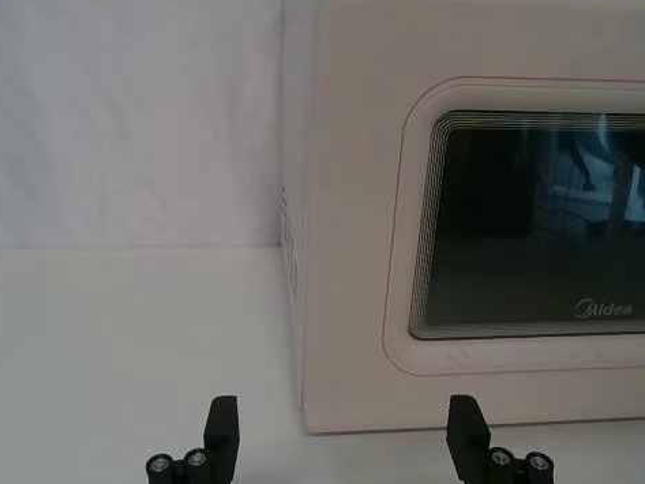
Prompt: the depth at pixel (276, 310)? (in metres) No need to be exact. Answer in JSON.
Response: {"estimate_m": 0.45}

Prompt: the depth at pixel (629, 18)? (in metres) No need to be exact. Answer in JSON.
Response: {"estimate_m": 0.23}

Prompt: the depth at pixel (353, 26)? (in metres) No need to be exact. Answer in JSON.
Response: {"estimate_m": 0.21}

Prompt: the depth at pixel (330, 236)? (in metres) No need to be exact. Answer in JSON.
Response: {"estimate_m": 0.25}

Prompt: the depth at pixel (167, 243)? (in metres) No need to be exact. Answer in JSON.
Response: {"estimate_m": 0.56}

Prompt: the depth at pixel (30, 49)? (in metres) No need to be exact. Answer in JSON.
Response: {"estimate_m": 0.47}

